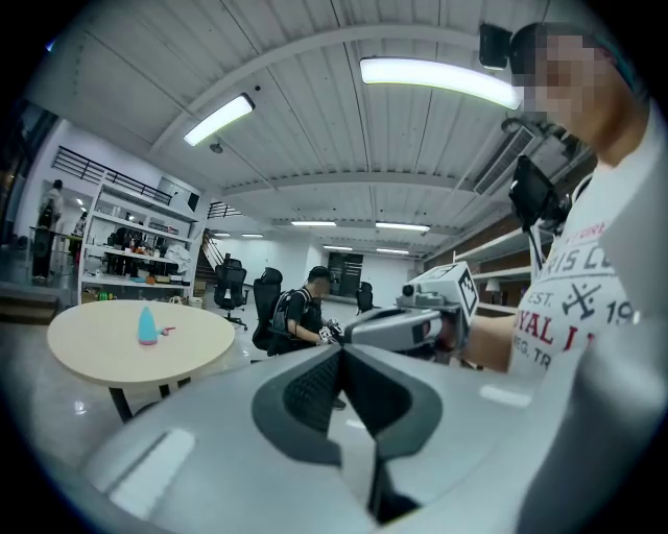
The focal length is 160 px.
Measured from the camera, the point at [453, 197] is 2.367 m away.
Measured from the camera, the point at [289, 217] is 4.621 m away.
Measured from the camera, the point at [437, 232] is 3.689 m away.
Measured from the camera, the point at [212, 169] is 2.267 m away.
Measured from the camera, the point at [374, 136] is 1.553 m away.
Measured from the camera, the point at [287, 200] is 3.522 m away.
